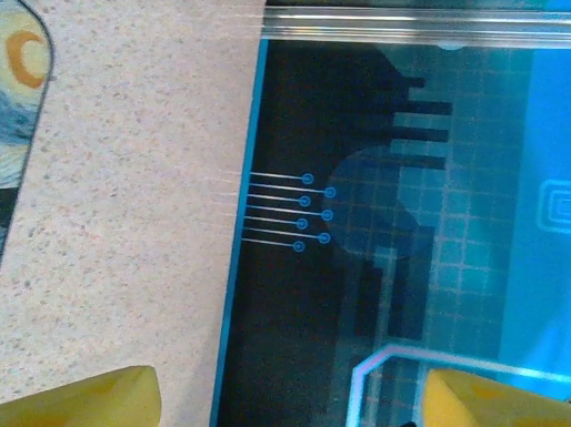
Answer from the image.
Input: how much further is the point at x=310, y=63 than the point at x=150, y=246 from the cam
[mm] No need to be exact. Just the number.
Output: 318
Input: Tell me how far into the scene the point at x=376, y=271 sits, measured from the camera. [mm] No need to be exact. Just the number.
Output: 672
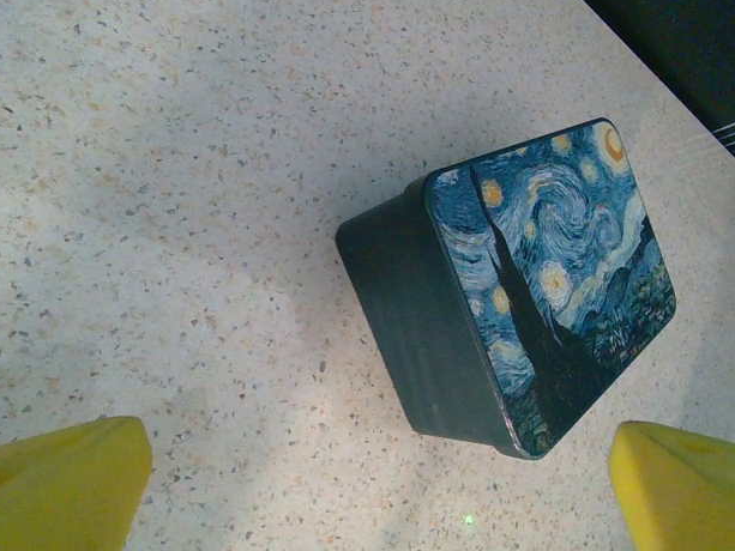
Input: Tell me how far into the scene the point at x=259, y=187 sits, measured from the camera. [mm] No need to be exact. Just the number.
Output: 227
